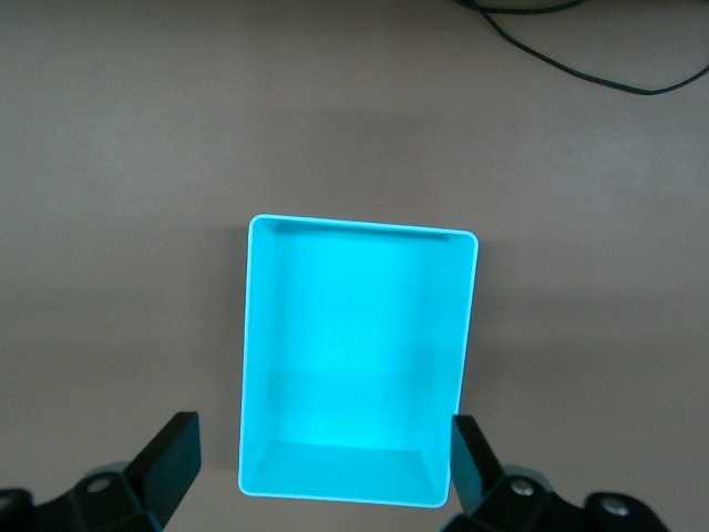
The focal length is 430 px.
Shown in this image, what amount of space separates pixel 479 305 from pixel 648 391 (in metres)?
0.242

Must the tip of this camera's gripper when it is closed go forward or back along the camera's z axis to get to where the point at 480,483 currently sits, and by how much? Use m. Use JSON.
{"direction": "back", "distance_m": 0.050}

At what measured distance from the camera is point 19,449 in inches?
21.24

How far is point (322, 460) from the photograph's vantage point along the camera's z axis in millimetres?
512

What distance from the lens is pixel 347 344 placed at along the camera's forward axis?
52.5 cm

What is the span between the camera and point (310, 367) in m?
0.527

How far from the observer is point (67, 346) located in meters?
0.522

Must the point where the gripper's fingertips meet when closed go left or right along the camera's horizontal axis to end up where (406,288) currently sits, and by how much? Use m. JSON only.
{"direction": "right", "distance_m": 0.069}

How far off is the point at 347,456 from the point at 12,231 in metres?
0.483

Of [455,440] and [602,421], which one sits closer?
[455,440]

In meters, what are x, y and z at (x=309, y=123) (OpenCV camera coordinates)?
(-0.054, -0.164, 0.487)

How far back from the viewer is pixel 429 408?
1.715 feet

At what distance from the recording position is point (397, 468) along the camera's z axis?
0.509 m

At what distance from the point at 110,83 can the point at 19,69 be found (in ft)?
0.335

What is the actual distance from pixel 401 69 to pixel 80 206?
0.405 m

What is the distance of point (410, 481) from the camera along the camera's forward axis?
487 millimetres

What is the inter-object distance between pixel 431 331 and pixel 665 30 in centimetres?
42.8

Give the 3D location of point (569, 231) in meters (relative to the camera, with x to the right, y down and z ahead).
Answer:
(0.250, -0.043, 0.501)

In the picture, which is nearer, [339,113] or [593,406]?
[339,113]

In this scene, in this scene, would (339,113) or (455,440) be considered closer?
(455,440)

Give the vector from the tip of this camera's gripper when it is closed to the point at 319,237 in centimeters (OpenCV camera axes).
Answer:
(-3.3, -9.5, 33.6)

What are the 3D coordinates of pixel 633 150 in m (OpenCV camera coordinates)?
(0.318, -0.135, 0.489)

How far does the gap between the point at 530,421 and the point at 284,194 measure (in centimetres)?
41.2

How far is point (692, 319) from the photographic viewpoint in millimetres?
516

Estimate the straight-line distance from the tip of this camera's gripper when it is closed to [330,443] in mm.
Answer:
413
